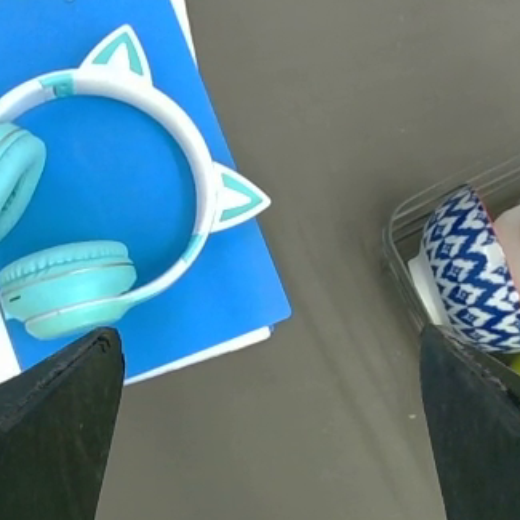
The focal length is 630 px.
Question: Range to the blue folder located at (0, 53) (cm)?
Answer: 47.7 centimetres.

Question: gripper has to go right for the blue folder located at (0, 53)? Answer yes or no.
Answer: No.

